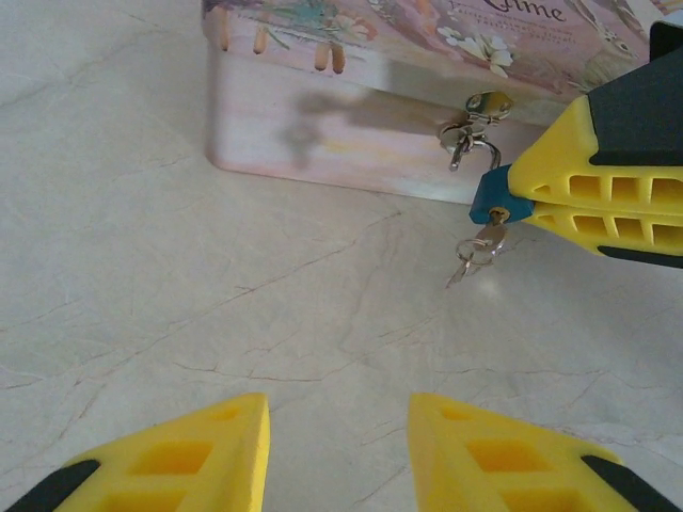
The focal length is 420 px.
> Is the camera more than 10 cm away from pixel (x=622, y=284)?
yes
